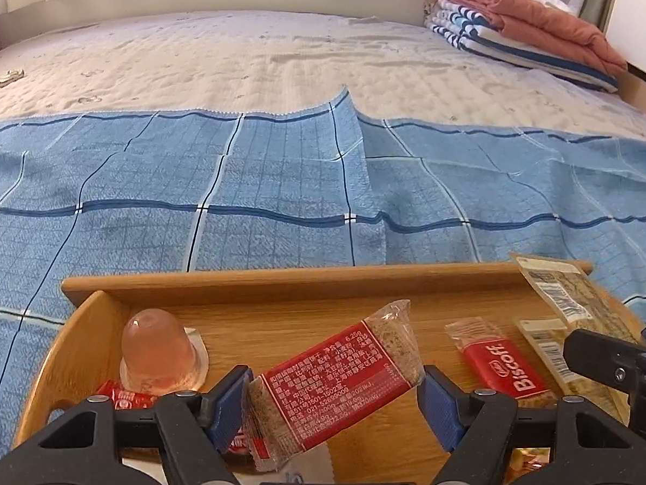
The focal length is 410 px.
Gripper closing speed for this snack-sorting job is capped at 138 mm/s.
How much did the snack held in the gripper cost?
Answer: Can't tell from the photo
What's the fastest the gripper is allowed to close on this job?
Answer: The gripper may close at up to 138 mm/s.
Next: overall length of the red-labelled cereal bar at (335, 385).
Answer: Around 7.2 cm, longest side.
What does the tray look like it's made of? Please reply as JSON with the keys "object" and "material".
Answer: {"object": "tray", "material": "wood"}
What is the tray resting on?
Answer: The blue checked cloth
